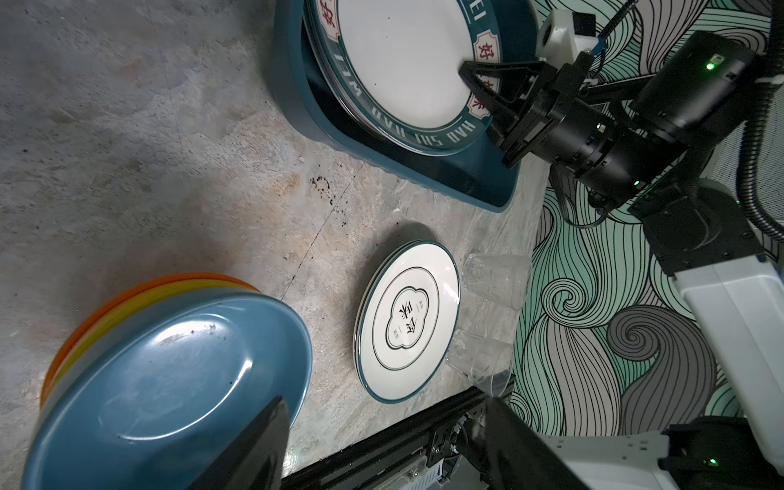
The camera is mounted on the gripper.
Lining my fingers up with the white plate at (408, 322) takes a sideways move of three centimetres to the right.
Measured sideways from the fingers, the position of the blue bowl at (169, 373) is twelve centimetres to the left.
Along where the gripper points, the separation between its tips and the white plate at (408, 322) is twenty-three centimetres.
